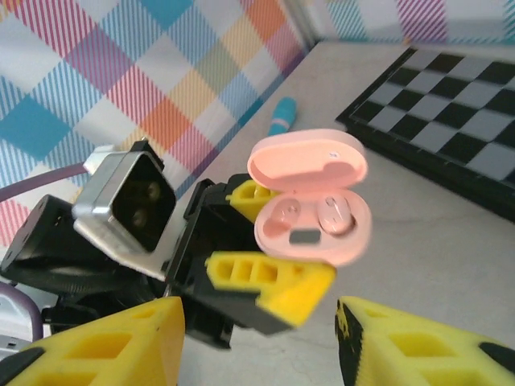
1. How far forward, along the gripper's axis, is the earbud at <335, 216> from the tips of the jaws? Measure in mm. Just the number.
62
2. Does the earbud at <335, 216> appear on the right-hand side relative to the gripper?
yes
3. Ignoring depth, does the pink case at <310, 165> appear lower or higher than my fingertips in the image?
higher
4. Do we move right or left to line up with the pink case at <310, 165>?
right
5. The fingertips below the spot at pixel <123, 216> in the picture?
yes
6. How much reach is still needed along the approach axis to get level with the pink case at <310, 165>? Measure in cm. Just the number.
8.9
